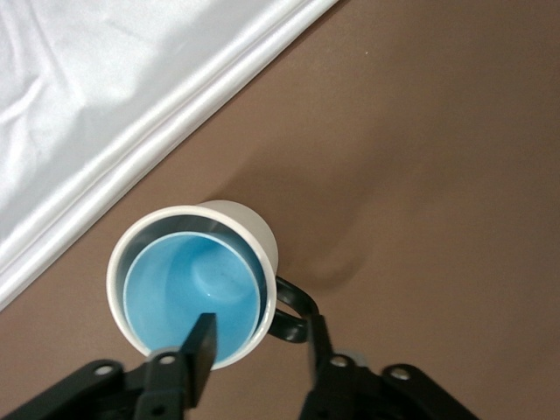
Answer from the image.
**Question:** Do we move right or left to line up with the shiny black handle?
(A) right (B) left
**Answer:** (A) right

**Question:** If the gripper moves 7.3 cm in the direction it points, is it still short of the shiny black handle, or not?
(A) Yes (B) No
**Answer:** (B) No

